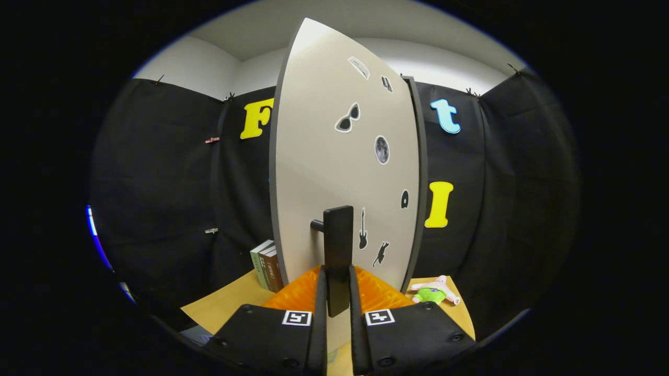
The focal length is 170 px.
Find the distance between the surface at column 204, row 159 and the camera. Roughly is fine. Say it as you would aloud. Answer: eighty-one centimetres
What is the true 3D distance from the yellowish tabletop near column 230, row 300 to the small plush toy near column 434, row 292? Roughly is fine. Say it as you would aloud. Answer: seventy-eight centimetres
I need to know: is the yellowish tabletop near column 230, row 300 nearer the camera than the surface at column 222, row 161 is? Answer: yes
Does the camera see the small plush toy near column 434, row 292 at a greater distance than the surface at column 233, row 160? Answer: no
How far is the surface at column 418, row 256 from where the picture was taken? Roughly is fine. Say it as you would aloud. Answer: eighty-six centimetres
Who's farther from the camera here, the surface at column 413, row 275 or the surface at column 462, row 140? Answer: the surface at column 413, row 275
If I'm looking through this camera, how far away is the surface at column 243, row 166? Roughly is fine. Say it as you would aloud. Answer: eighty-seven centimetres
